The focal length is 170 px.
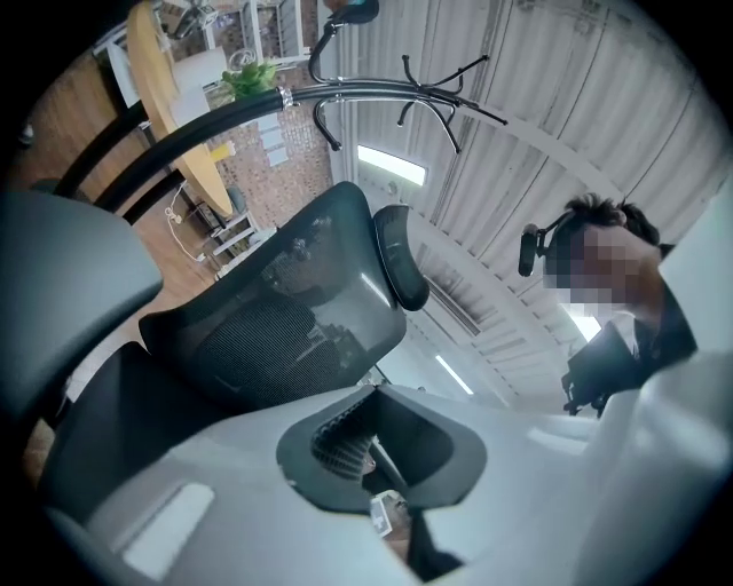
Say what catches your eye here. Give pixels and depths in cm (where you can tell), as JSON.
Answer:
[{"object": "coat rack", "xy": [377, 92]}, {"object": "headset", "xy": [529, 251]}, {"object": "backrest", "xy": [275, 333], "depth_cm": 28.2}]

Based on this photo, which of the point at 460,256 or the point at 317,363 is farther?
the point at 460,256

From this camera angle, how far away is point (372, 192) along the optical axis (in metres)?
2.685

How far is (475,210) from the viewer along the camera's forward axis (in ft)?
5.511

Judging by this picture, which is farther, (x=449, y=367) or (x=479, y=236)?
(x=449, y=367)

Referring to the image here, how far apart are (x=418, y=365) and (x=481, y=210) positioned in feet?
10.978

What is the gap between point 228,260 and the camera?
2220mm

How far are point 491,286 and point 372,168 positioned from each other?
8.004ft

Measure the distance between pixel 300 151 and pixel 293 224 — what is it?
277.7 cm

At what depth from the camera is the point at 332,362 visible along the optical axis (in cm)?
39.0

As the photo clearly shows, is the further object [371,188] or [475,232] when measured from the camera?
[371,188]

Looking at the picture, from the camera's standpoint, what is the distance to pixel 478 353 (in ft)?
9.503

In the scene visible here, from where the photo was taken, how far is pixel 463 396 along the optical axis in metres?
3.244

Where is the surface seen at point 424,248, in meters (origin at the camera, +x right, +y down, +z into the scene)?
(0.888, -0.757, 2.712)

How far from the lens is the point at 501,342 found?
91.34 inches

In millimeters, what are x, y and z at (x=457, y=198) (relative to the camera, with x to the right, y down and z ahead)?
(1042, -1153, 1778)

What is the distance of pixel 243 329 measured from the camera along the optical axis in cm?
24.2

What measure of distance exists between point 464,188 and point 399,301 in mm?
1916
